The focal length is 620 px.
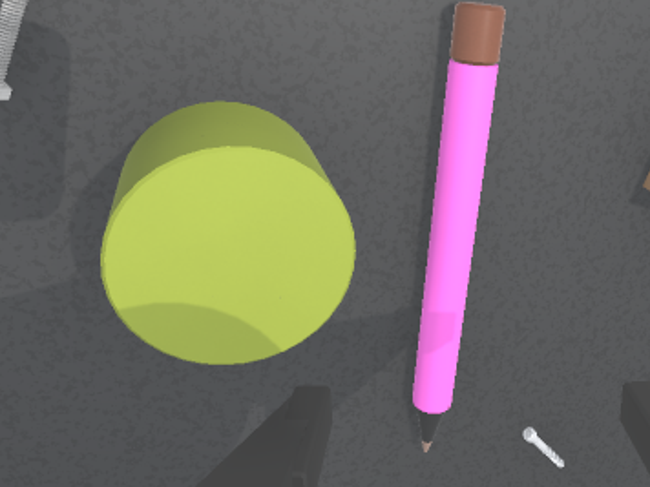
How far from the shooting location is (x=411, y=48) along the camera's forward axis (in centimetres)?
15.2

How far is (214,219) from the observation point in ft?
0.40

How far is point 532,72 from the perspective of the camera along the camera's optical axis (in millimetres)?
160

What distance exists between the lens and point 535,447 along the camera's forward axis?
0.733 ft

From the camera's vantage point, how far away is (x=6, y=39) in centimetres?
13.4

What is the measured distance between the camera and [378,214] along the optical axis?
0.558ft

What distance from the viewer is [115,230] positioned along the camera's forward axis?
119 millimetres

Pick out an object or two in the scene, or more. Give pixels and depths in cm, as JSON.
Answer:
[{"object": "cylinder", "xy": [225, 238], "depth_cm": 12.4}, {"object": "marker", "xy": [455, 205], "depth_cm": 16.0}, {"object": "bolt", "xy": [4, 37], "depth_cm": 13.3}]

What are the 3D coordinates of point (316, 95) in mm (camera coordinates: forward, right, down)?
(153, -1, -36)

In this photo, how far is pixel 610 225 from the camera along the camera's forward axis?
0.614 feet
